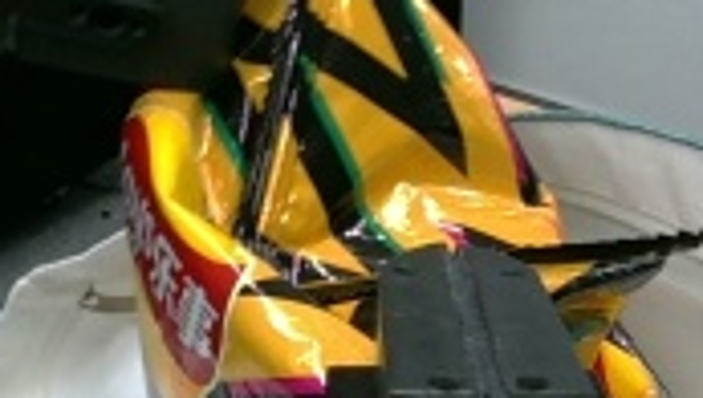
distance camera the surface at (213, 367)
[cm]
About 13.0 cm.
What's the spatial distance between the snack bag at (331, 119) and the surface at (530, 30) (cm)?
About 154.6 cm.
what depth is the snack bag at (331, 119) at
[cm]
About 17.0 cm.
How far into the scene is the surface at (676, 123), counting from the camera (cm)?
About 154.2 cm.
